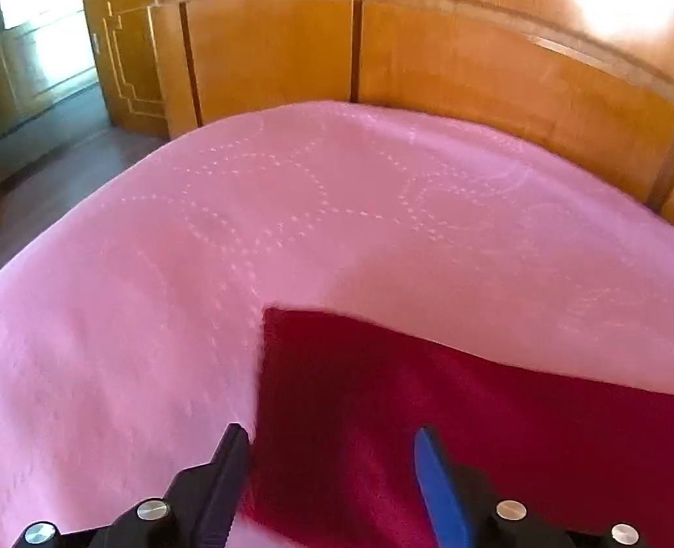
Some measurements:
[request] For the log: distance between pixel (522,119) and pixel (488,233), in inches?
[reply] 9.9
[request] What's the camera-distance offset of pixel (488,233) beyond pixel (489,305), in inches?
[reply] 1.8
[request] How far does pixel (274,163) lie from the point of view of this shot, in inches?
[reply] 12.4
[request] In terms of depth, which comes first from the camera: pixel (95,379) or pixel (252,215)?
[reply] pixel (95,379)
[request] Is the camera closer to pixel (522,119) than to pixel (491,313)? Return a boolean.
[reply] false
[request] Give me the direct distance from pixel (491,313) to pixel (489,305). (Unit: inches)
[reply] 0.2
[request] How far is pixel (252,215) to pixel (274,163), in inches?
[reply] 2.7
